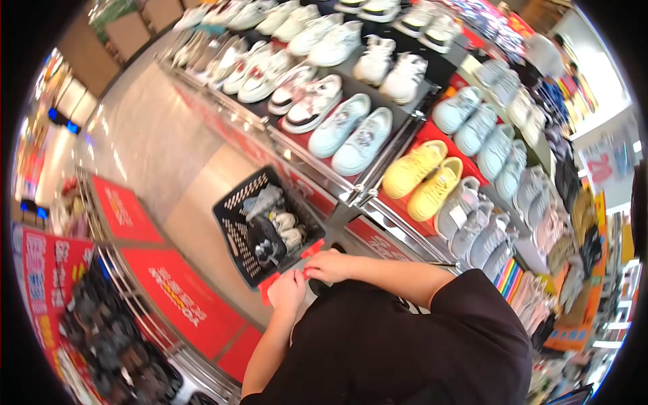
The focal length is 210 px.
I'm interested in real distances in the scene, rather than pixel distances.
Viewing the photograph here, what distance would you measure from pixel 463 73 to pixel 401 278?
0.71 metres

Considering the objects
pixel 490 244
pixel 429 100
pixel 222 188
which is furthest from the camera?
pixel 222 188

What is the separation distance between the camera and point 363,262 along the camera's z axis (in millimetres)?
460

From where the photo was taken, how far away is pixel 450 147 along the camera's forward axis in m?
0.56

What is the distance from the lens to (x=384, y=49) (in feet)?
1.58

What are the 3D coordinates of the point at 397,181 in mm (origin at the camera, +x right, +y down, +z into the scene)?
(191, -85, 562)

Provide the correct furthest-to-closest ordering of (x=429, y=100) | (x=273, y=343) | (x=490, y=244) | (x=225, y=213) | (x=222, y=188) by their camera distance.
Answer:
(x=222, y=188) → (x=225, y=213) → (x=429, y=100) → (x=490, y=244) → (x=273, y=343)

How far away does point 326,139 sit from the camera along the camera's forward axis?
0.57 m

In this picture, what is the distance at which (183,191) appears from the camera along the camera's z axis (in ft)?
4.61

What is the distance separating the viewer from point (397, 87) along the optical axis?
0.50m

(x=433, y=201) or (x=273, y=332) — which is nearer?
(x=273, y=332)

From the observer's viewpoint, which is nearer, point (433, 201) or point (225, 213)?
point (433, 201)

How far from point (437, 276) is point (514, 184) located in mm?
499

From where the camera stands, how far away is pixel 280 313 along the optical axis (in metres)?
0.45

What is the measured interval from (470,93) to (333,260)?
2.262ft

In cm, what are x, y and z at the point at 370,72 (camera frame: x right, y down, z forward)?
(12.0, -41.1, 50.9)

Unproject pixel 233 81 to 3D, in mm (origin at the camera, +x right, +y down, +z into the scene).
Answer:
(-353, -474, 586)

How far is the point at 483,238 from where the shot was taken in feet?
1.83

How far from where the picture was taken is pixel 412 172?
1.800ft

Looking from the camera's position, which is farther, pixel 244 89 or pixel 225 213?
pixel 225 213

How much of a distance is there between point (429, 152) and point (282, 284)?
1.785 ft

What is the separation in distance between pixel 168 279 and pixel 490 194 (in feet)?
4.96

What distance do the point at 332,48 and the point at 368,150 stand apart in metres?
0.36
